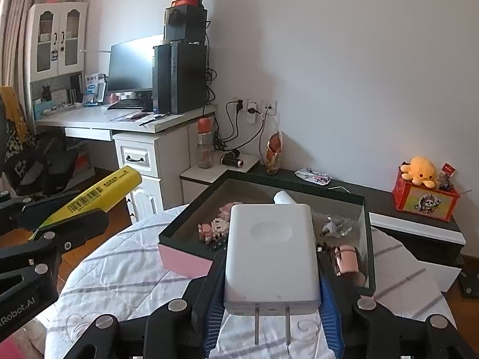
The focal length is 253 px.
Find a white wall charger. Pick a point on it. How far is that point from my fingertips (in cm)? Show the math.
Where the fingertips would meet: at (271, 265), depth: about 12.9 cm
White wall charger: at (271, 258), depth: about 10.2 cm
Forward = object depth - fingertip depth = 10.2 - 12.9 = -2.7 cm
Right of the fingertips: about 0.0 cm
Down from the fingertips: about -1.0 cm
Distance = sqrt(forward^2 + right^2 + down^2) = sqrt((-2.7)^2 + 0.0^2 + (-1.0)^2) = 2.9 cm
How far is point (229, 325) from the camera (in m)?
0.26
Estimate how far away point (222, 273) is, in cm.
9.7
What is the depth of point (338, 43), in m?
1.07
